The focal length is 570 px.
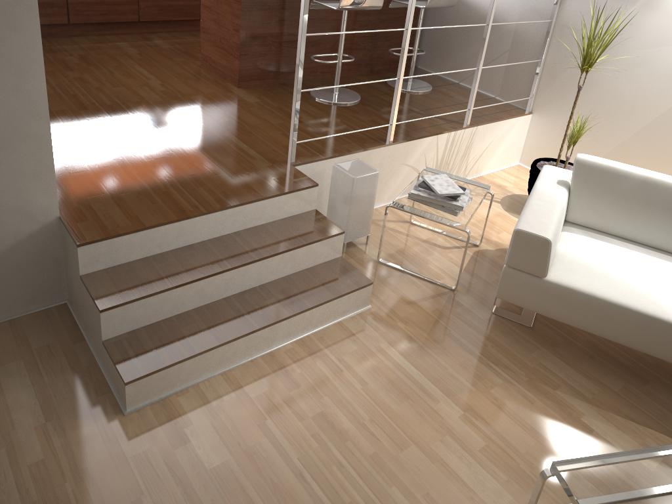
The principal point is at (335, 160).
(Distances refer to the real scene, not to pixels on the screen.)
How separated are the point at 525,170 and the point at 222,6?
268cm

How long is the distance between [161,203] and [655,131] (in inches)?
126

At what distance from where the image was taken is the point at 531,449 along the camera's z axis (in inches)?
86.2

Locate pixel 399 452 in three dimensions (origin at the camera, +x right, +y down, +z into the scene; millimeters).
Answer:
(236, 1076, 2115)

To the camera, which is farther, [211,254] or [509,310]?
[509,310]

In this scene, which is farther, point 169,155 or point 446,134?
point 446,134

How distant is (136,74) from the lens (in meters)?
4.31

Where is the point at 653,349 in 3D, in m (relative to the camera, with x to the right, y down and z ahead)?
(1.35, 0.81, 2.45)

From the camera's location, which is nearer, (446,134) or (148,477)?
(148,477)

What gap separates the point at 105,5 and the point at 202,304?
11.8 feet

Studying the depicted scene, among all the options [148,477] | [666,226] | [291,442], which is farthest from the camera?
[666,226]

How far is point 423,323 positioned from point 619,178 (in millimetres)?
1244

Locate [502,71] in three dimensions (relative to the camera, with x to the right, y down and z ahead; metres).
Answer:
(1.36, -0.72, 4.71)

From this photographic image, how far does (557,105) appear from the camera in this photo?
14.3ft

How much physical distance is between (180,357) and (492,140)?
2.92 meters

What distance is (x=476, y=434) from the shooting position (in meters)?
2.23

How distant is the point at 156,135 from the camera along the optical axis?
3.34 meters

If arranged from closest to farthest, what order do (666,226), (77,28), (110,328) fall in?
(110,328) → (666,226) → (77,28)

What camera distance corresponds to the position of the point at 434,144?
154 inches

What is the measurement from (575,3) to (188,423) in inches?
145

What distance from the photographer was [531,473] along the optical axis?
2.09 meters

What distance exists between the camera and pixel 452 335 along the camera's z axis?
2.73 m

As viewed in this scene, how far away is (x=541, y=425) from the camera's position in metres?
2.30
